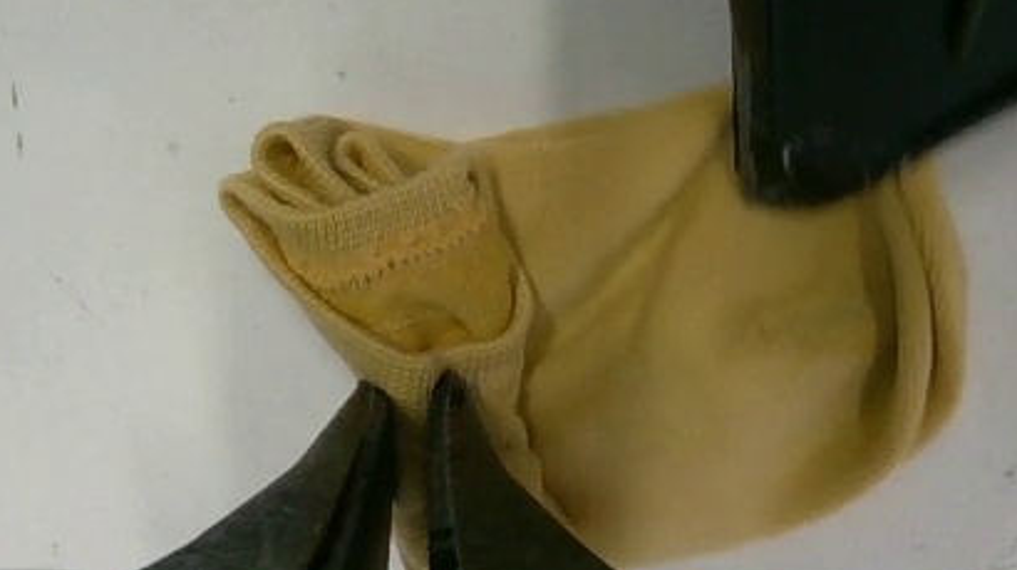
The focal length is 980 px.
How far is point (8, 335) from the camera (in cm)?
17.4
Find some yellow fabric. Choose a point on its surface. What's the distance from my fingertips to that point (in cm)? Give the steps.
Where the fingertips would meet: pixel (411, 406), depth: about 14.9 cm
Yellow fabric: pixel (693, 363), depth: about 14.7 cm
Ahead = object depth - fingertip depth = 14.7 - 14.9 = -0.2 cm
Right of the fingertips: about 4.3 cm
Down from the fingertips: about -0.7 cm
Total distance = sqrt(ahead^2 + right^2 + down^2) = sqrt((-0.2)^2 + 4.3^2 + (-0.7)^2) = 4.4 cm
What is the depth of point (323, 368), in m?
0.166
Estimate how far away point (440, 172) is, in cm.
13.9
